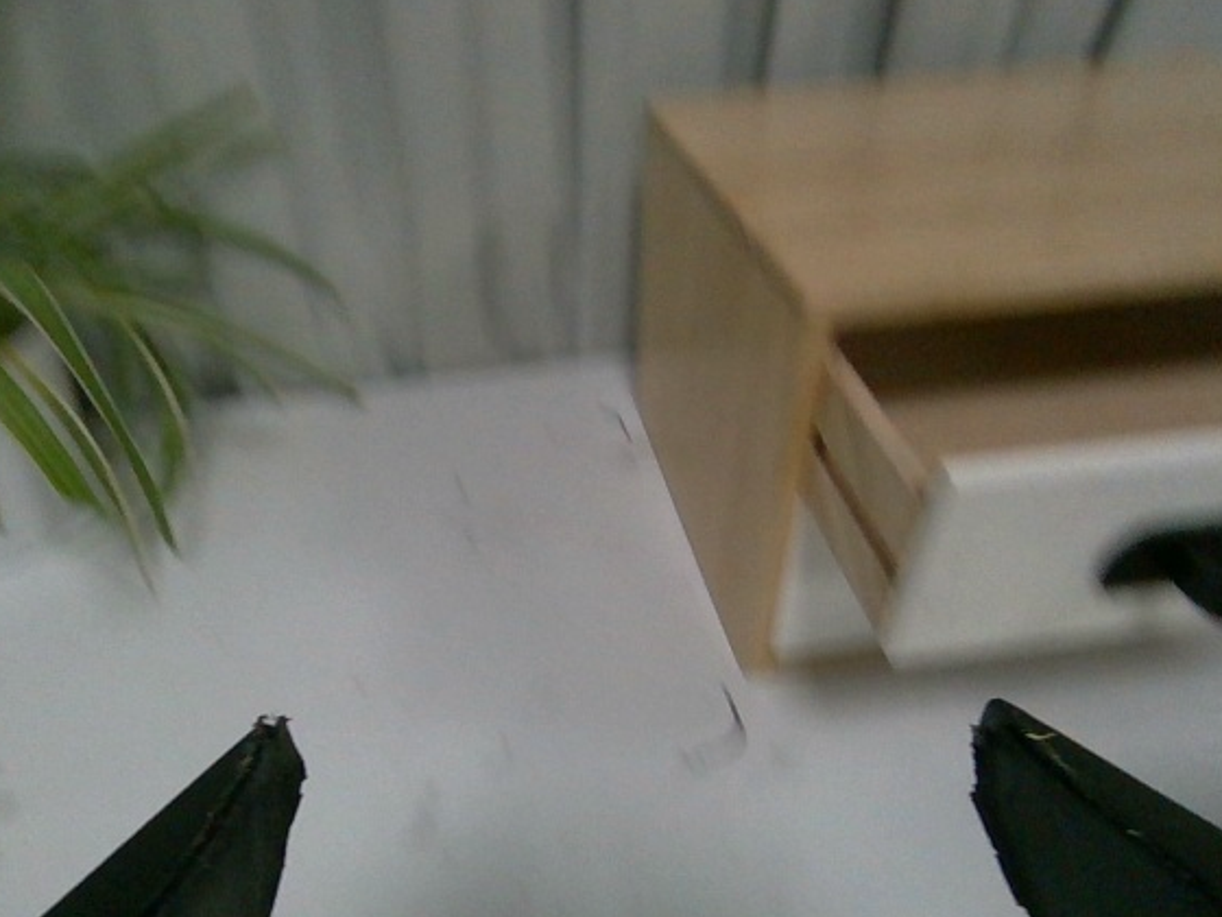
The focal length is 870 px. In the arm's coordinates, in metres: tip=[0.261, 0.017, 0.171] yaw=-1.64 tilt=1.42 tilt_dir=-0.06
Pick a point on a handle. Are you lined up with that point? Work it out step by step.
Handle: at (1188, 557)
Spot straight below the gripper: below the picture
Gap right in the picture: about 0.192 m
Gap up in the picture: about 0.136 m
Picture right, in the arm's axes = (cos(yaw), sin(yaw)) = (cos(-1.64), sin(-1.64)) = (-0.069, -0.998)
Picture up, in the arm's axes = (-sin(yaw), cos(yaw)) = (0.998, -0.069)
Move = gap right * picture right + gap up * picture up = 0.192 * (-0.069, -0.998) + 0.136 * (0.998, -0.069) = (0.122, -0.201) m
New position = tip + move = (0.261, 0.017) + (0.122, -0.201) = (0.383, -0.184) m
Length of the move = sqrt(0.122^2 + (-0.201)^2) = 0.235 m
Lined up (within 0.02 m)? 0.235 >= 0.02, so no
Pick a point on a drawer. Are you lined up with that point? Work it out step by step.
Drawer: at (945, 466)
Spot straight below the gripper: below the picture
Gap right in the picture: about 0.111 m
Gap up in the picture: about 0.140 m
Picture right, in the arm's axes = (cos(yaw), sin(yaw)) = (cos(-1.64), sin(-1.64)) = (-0.069, -0.998)
Picture up, in the arm's axes = (-sin(yaw), cos(yaw)) = (0.998, -0.069)
Move = gap right * picture right + gap up * picture up = 0.111 * (-0.069, -0.998) + 0.140 * (0.998, -0.069) = (0.132, -0.120) m
New position = tip + move = (0.261, 0.017) + (0.132, -0.120) = (0.393, -0.103) m
Length of the move = sqrt(0.132^2 + (-0.120)^2) = 0.178 m
Lined up (within 0.02 m)? 0.178 >= 0.02, so no
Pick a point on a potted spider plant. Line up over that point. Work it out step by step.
Potted spider plant: at (14, 291)
Spot straight below the gripper: below the picture
Gap right in the picture: about -0.255 m
Gap up in the picture: about 0.324 m
Picture right, in the arm's axes = (cos(yaw), sin(yaw)) = (cos(-1.64), sin(-1.64)) = (-0.069, -0.998)
Picture up, in the arm's axes = (-sin(yaw), cos(yaw)) = (0.998, -0.069)
Move = gap right * picture right + gap up * picture up = -0.255 * (-0.069, -0.998) + 0.324 * (0.998, -0.069) = (0.341, 0.232) m
New position = tip + move = (0.261, 0.017) + (0.341, 0.232) = (0.602, 0.249) m
Length of the move = sqrt(0.341^2 + 0.232^2) = 0.412 m
Lined up before the move (within 0.02 m)? 0.412 >= 0.02, so no
